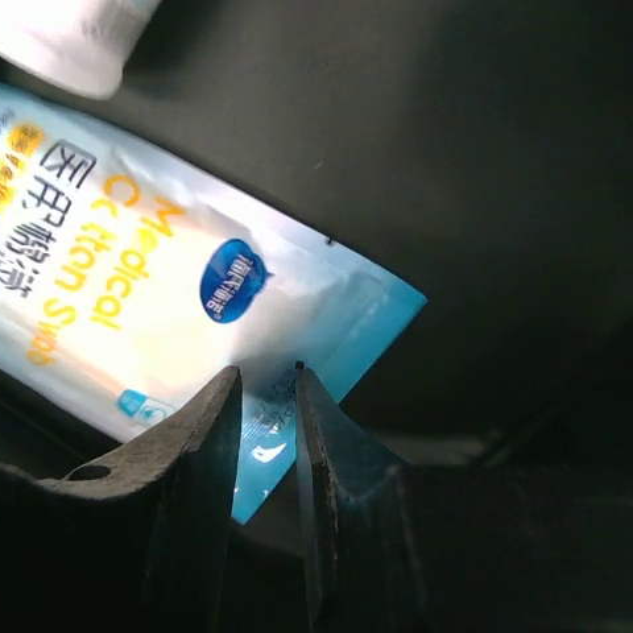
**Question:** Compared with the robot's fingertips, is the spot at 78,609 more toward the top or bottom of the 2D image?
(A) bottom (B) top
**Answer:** A

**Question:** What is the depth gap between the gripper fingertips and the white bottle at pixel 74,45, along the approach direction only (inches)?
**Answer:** 0.6 in

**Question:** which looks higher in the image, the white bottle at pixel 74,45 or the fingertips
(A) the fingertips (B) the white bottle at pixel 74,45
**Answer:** B

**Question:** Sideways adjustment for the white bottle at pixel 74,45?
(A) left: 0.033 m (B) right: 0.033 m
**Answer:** A

